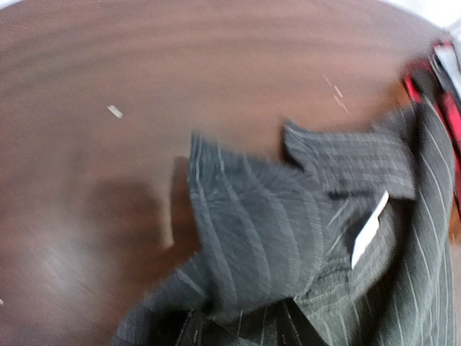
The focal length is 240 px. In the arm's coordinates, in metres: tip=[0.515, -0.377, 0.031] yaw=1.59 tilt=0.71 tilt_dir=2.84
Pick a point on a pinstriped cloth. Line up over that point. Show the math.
Pinstriped cloth: pixel (279, 226)
Where the gripper would land: (239, 305)
Error right in the picture ≈ 0.012 m
Error up in the picture ≈ 0.034 m
Picture right, in the arm's axes = (cos(yaw), sin(yaw)) = (cos(1.59), sin(1.59)) = (-0.019, 1.000)
Picture up, in the arm's axes = (-sin(yaw), cos(yaw)) = (-1.000, -0.019)
Move = error right × picture right + error up × picture up = 0.012 × (-0.019, 1.000) + 0.034 × (-1.000, -0.019) = (-0.034, 0.011) m
Target = tip + move = (0.515, -0.377) + (-0.034, 0.011) = (0.481, -0.366) m
Length of the move = √((-0.034)² + 0.011²) = 0.036 m
Lined up to begin with (within 0.02 m)? 0.036 ≥ 0.02, so no
